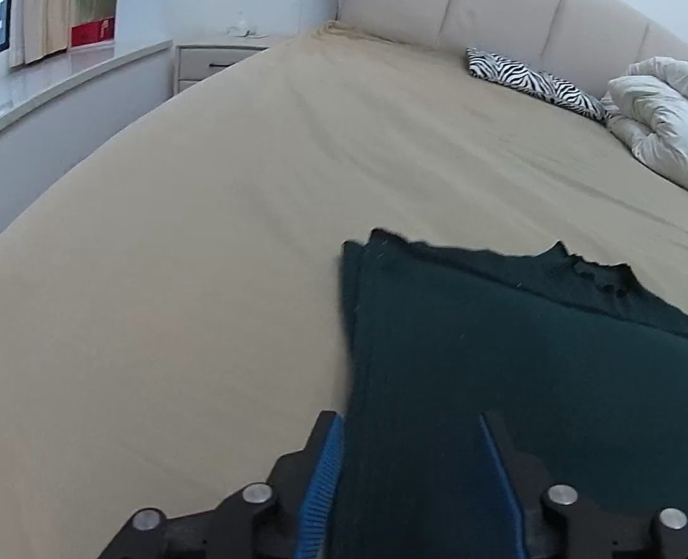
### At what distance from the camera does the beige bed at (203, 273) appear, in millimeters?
Depth: 258 millimeters.

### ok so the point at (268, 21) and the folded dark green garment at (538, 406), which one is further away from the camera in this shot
The point at (268, 21).

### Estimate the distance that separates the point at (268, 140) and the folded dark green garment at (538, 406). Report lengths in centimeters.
Approximately 39.3 centimeters.

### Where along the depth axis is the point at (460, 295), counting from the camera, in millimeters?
The depth is 264 millimeters.

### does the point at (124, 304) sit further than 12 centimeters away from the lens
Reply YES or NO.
YES

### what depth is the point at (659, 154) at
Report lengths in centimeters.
85.6 centimeters.

